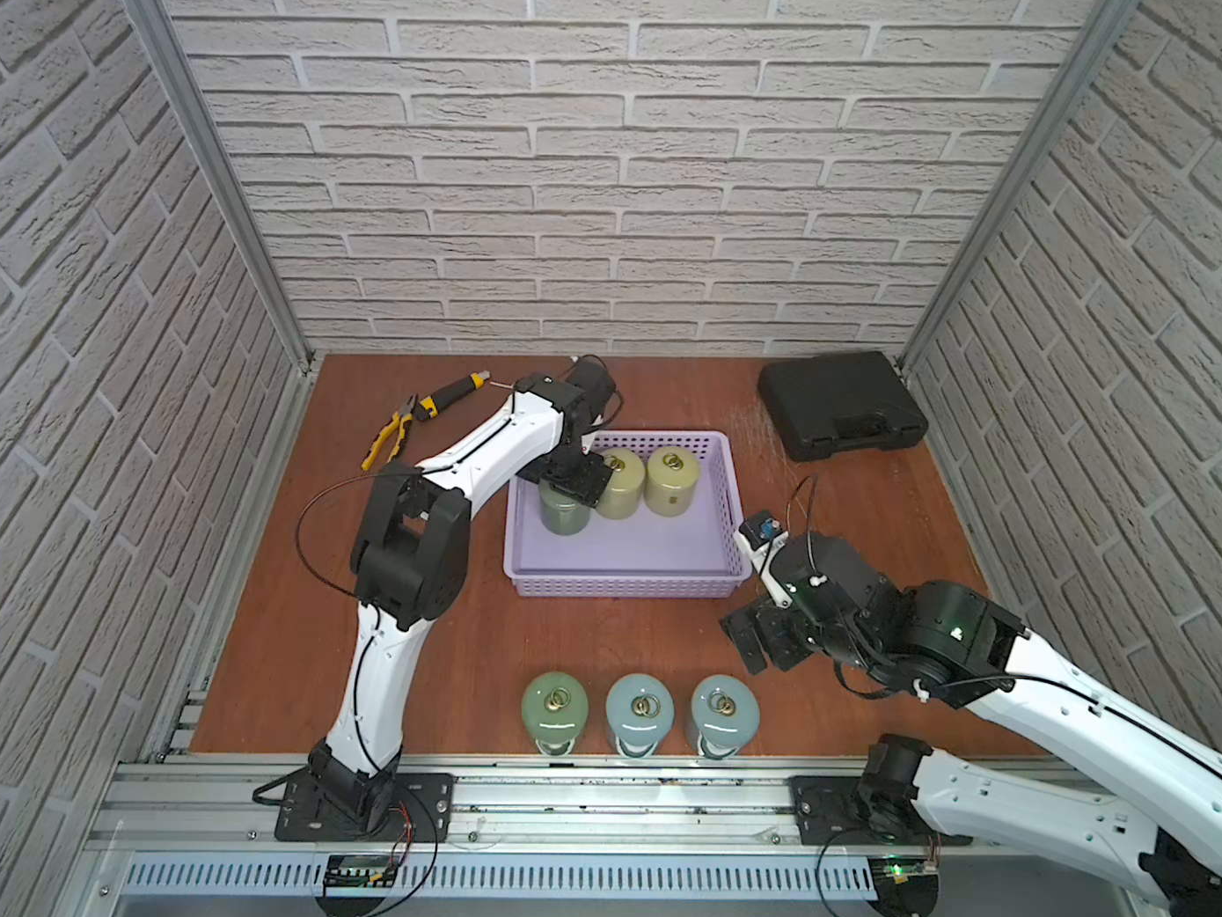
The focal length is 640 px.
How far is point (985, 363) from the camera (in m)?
1.044
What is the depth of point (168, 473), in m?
0.864
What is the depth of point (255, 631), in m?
0.897
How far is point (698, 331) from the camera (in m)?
1.227
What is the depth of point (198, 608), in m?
0.951
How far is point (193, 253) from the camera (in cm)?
91.8
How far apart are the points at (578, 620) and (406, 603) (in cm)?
39.5
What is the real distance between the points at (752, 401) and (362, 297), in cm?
74.0
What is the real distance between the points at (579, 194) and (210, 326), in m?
0.598
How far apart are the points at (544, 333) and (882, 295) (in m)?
0.625
